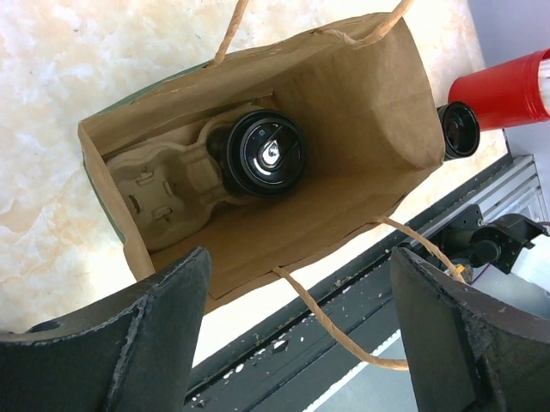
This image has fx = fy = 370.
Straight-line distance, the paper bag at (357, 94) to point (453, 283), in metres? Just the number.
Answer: 0.230
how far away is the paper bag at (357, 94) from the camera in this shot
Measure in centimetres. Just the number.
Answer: 29.9
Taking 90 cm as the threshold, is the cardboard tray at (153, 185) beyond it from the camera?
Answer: No.
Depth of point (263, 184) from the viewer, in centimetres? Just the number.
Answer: 36.4
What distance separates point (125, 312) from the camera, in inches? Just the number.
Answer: 3.3
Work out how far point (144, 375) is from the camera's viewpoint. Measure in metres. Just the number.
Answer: 0.088
